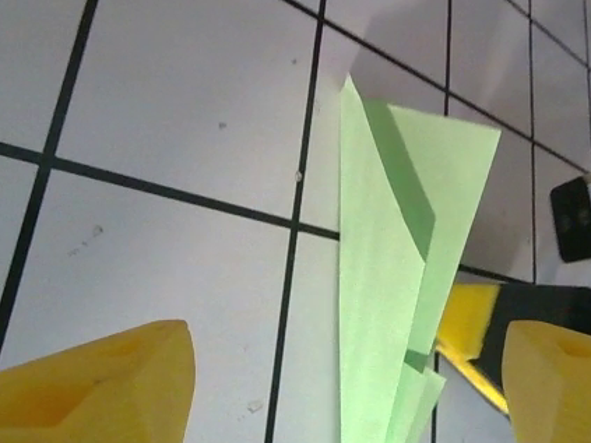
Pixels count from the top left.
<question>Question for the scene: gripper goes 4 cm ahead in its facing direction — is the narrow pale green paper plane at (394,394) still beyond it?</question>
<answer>yes</answer>
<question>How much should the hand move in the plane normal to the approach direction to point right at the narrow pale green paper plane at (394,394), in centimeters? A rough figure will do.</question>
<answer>2 to the right / 11 down</answer>
